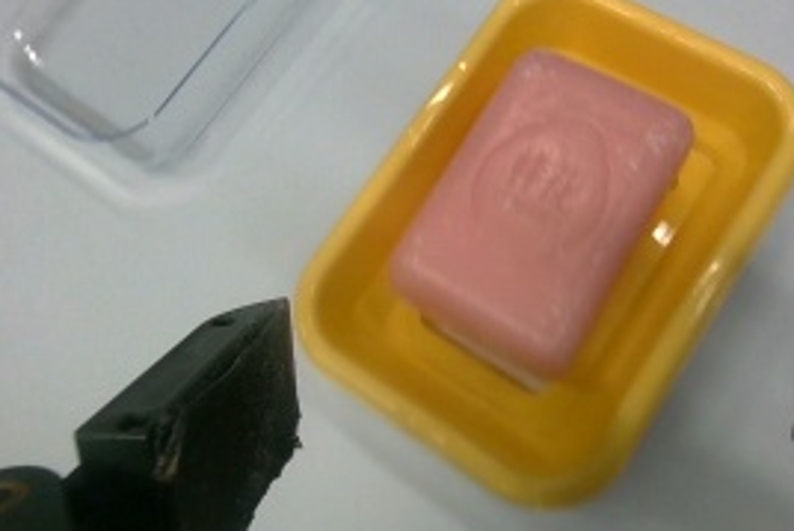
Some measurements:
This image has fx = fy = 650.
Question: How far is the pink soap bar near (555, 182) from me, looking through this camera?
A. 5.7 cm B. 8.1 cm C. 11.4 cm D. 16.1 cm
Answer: D. 16.1 cm

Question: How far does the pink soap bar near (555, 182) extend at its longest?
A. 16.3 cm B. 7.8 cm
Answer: B. 7.8 cm

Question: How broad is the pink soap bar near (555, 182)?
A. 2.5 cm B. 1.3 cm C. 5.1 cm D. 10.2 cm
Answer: C. 5.1 cm

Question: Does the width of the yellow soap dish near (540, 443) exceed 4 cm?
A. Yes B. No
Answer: A. Yes

